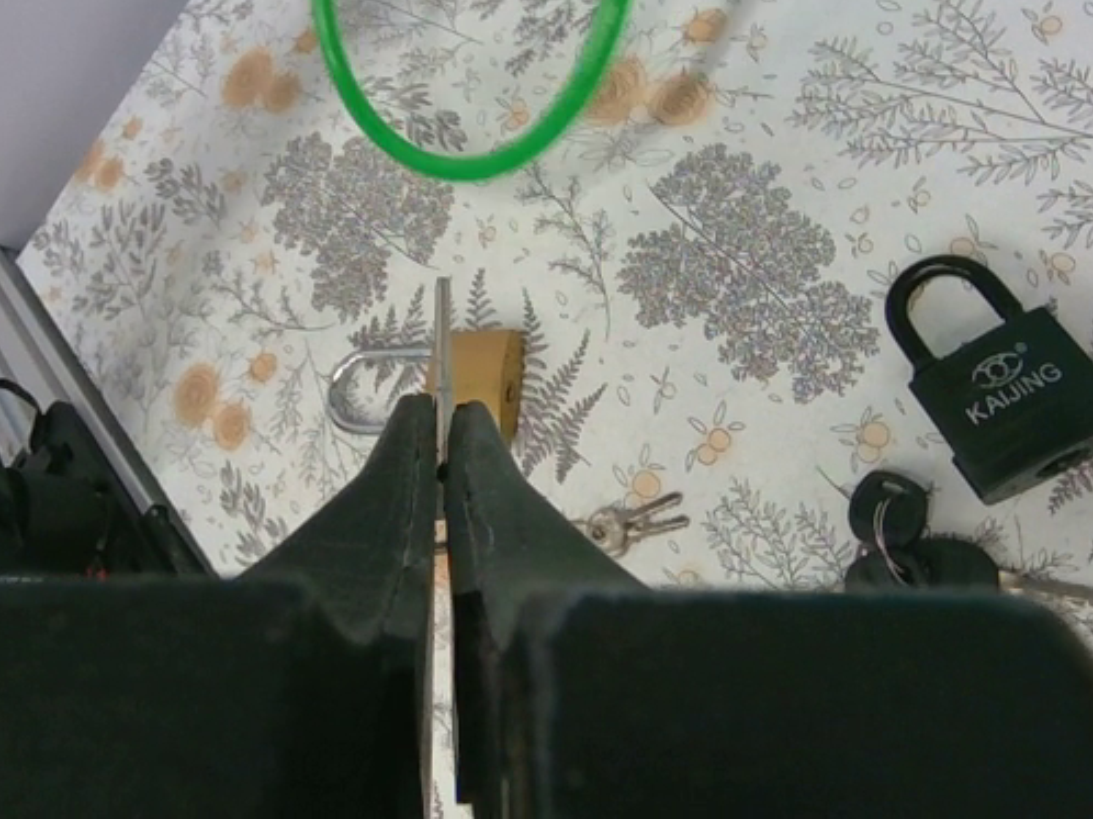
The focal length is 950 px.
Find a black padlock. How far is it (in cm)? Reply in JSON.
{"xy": [1028, 411], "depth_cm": 31.2}
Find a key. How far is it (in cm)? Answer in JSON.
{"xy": [620, 523], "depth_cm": 40.4}
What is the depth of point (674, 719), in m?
0.031
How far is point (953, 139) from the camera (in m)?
0.379
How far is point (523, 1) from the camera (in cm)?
53.0
